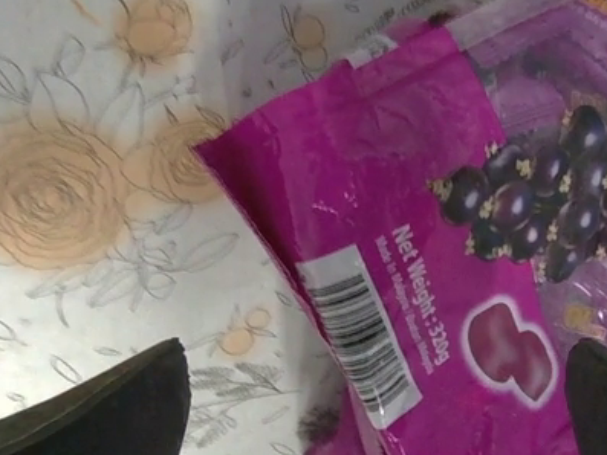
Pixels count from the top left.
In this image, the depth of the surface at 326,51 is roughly 21 cm.
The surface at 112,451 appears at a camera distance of 11 cm.
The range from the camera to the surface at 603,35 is 17 cm.
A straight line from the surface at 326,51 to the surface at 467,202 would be 8 cm long.
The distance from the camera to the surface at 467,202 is 16 cm.
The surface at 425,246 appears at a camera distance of 16 cm.
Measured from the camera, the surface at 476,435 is 17 cm away.
